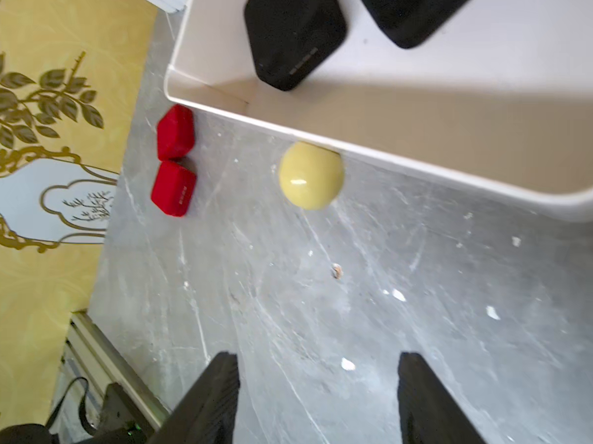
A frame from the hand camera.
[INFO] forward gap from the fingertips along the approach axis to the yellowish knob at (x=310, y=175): 5.8 centimeters
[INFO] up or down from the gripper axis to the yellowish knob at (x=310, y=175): up
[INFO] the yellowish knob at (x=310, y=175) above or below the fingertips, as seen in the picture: above
